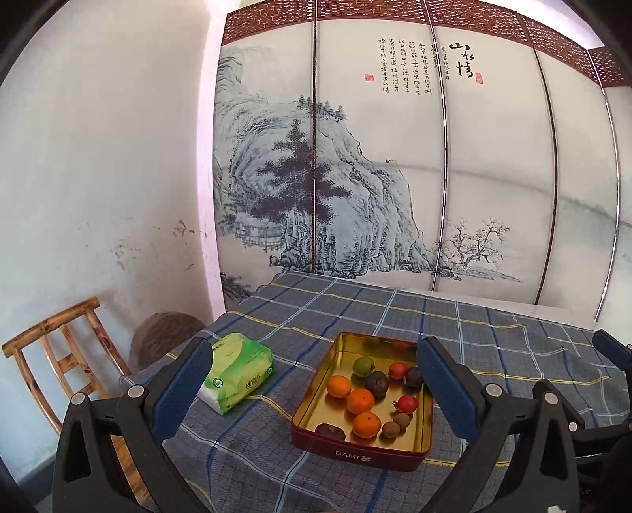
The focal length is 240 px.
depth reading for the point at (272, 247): 103 cm.
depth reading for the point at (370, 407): 30 cm.
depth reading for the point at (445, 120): 68 cm.
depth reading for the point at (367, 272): 94 cm.
